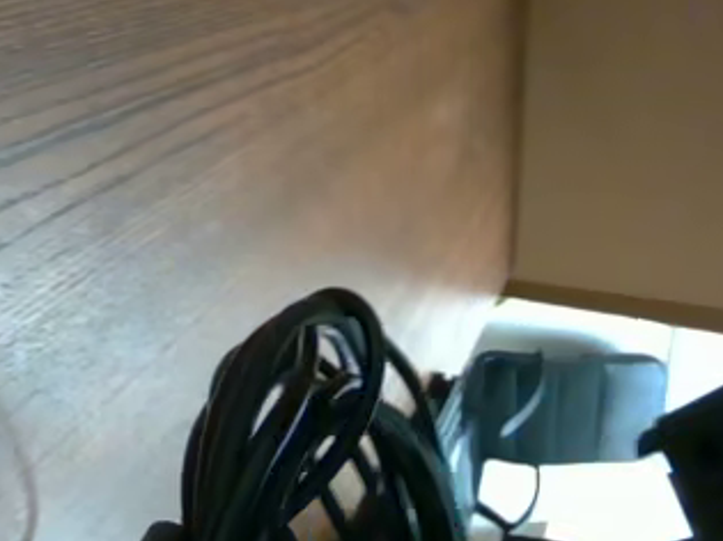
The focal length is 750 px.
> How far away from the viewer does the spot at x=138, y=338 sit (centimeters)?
25.6
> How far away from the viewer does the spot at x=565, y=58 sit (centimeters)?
82.8
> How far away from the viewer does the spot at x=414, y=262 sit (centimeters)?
56.7
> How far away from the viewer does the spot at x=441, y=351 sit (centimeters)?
68.0
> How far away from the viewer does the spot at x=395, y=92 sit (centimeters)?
48.0
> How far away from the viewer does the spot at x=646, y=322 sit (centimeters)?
90.9
